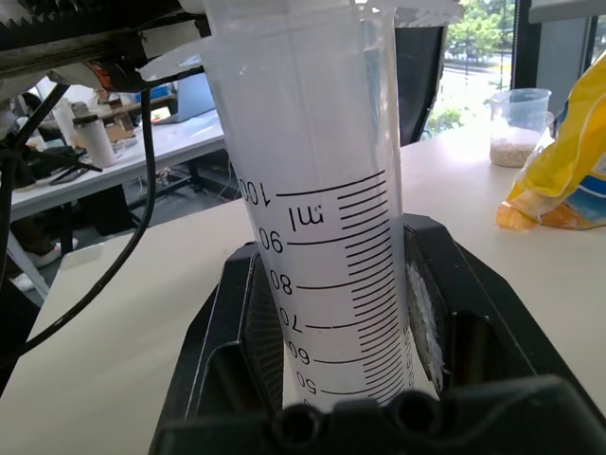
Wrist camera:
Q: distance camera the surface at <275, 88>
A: 0.065 metres.
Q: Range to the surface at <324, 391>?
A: 0.088 metres.
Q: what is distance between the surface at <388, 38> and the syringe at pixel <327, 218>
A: 0.035 metres.
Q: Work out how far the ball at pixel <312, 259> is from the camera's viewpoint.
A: This photo doesn't show any ball.
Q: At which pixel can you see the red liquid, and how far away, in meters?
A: I'd need a view that shows the red liquid, and this one doesn't.
